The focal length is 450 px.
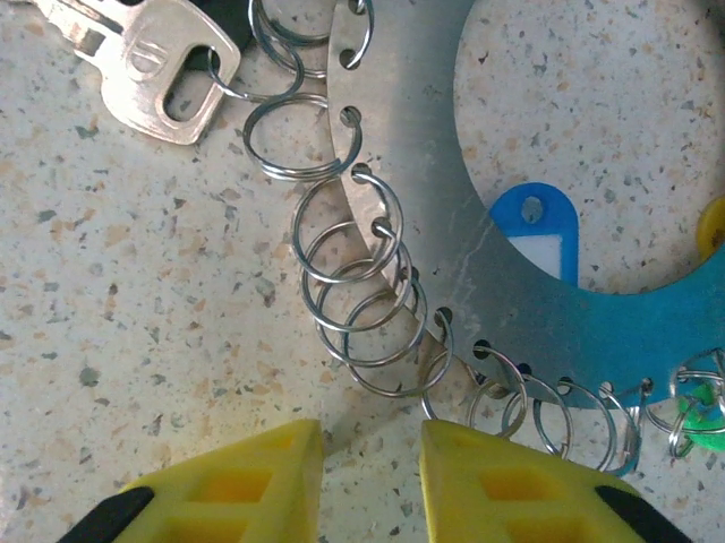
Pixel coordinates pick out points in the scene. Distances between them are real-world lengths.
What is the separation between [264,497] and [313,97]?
0.243 feet

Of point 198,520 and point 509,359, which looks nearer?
point 198,520

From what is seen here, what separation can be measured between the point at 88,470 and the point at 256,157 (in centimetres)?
6.8

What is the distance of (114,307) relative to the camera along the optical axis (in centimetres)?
8.4

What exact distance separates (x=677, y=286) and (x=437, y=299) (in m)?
0.068

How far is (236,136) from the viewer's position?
8.8 centimetres

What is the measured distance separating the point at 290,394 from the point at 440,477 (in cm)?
3.6

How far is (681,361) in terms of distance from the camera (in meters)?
0.116

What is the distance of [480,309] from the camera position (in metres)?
0.100

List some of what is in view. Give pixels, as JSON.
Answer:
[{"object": "split rings", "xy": [352, 284]}]

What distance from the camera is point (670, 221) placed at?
119mm

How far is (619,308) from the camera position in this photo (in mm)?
109

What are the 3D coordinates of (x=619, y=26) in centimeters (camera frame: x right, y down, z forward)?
(6.5, -6.4, 11.2)

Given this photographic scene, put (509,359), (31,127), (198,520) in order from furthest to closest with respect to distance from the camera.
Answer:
(509,359) > (31,127) > (198,520)

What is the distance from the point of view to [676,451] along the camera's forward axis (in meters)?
0.123

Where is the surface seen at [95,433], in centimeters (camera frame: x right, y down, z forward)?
(-5.1, 3.0, 8.4)

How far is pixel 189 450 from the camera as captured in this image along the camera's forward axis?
0.290ft
